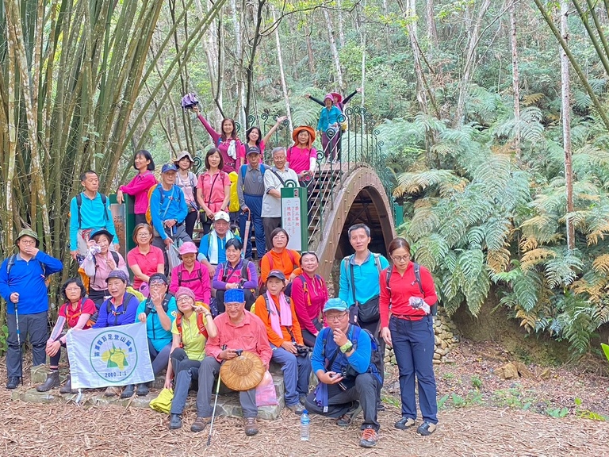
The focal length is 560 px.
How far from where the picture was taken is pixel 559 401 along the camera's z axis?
24.6 feet

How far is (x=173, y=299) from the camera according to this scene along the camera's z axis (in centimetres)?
419

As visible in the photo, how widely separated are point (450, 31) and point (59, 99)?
15.9 metres

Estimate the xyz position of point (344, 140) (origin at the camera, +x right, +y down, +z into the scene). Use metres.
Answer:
(0.80, -1.79, 11.32)

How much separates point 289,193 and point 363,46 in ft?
34.1

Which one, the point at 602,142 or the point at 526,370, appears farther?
the point at 602,142

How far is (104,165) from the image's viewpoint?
206 inches

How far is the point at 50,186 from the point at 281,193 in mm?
2068

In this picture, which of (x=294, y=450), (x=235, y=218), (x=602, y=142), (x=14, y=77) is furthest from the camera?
(x=602, y=142)

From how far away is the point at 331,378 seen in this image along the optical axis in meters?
3.55

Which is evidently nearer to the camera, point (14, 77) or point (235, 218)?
point (14, 77)

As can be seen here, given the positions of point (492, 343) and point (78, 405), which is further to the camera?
point (492, 343)

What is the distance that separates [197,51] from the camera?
15783 mm

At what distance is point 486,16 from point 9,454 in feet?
55.8

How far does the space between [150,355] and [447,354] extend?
6.42 m

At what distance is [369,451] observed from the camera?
11.2 feet

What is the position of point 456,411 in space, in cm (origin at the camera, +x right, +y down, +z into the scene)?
(115, 139, 430)

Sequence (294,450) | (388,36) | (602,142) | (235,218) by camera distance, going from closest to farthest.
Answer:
(294,450)
(235,218)
(602,142)
(388,36)

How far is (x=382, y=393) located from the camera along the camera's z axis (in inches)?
220

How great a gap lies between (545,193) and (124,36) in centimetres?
762

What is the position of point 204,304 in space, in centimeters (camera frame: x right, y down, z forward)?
(-76, 58, 419)

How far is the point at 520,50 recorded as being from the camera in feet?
51.5

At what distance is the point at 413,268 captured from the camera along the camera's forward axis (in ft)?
12.1
